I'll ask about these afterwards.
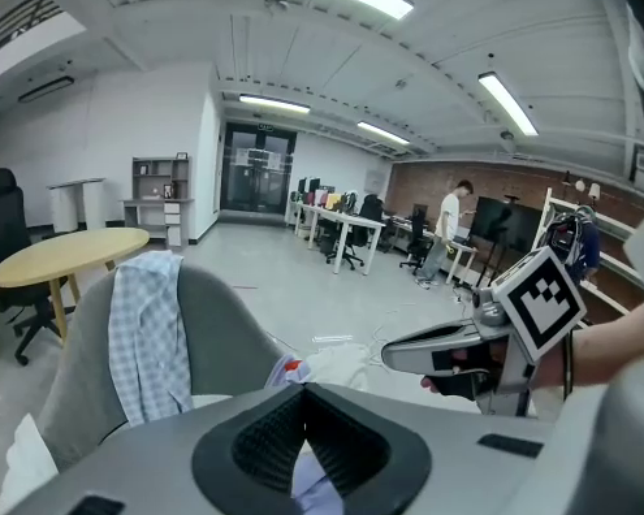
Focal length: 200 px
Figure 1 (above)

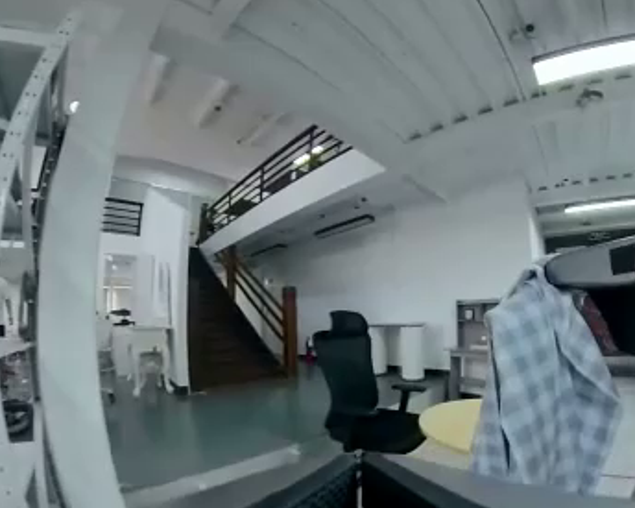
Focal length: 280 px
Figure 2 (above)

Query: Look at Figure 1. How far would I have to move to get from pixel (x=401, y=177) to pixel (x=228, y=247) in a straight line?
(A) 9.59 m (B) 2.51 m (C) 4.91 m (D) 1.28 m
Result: C
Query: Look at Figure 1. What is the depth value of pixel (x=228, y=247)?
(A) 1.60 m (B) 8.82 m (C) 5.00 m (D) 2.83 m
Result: D
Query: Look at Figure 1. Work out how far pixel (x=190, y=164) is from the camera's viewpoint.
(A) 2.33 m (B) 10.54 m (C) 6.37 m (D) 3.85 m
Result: A
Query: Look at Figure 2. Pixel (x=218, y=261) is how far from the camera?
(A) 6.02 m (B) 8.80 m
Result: A
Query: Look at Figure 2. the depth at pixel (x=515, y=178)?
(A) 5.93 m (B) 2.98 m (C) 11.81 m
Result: B
